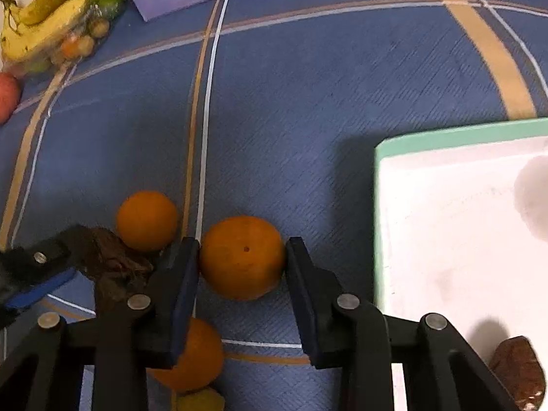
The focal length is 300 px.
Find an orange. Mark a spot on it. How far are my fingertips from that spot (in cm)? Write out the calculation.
Where the fingertips would meet: pixel (241, 251), depth ≈ 12.9 cm
Orange: pixel (241, 253), depth ≈ 11.0 cm
Forward = object depth - fingertip depth = 11.0 - 12.9 = -1.9 cm
Right of the fingertips ≈ 0.0 cm
Down from the fingertips ≈ -0.5 cm
Total distance = √(forward² + right² + down²) = √((-1.9)² + 0.0² + (-0.5)²) = 2.0 cm
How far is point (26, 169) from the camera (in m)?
0.27
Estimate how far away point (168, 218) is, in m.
0.16
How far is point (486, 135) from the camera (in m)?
0.11
